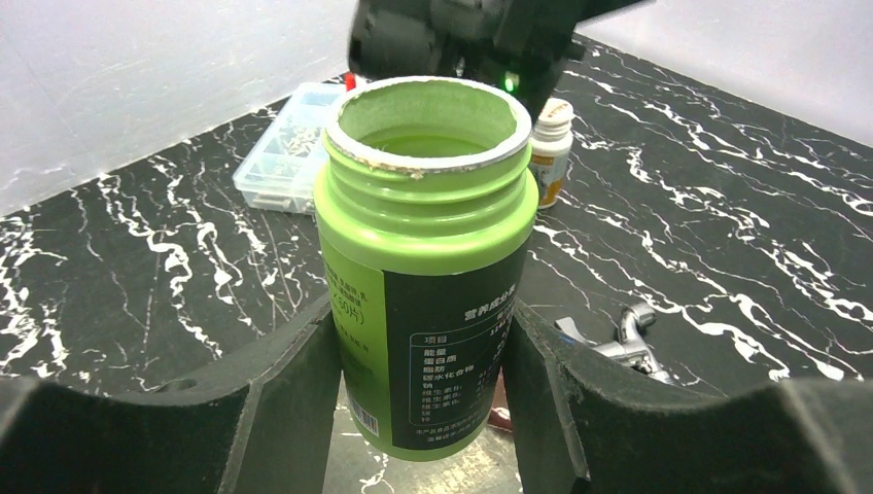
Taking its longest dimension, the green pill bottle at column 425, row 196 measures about 102 millimeters.
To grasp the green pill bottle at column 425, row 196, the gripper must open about 43 millimeters.
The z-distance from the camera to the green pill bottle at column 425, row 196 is 77 millimeters.
